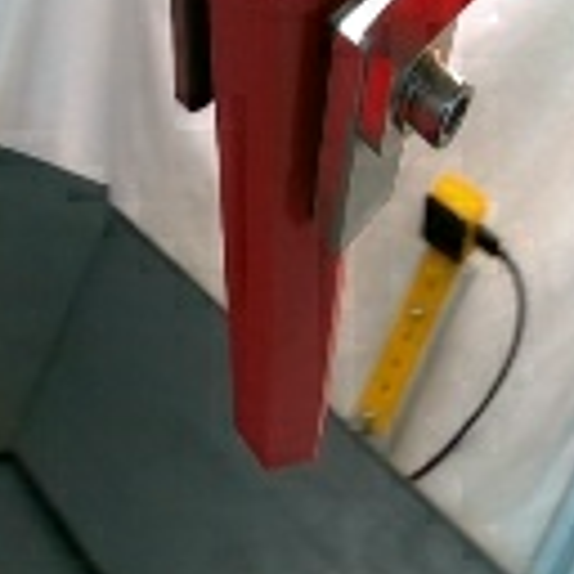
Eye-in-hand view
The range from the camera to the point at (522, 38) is 25.3 inches.
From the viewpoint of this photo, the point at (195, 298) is 25.5 inches away.
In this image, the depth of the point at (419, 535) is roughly 20.9 inches.
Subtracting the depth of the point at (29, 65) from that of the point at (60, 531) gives -15.1 inches.
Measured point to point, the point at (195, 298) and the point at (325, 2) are 21.6 inches apart.
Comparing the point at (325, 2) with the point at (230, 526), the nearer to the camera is the point at (325, 2).
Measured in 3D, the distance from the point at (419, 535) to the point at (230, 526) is 5.5 inches.
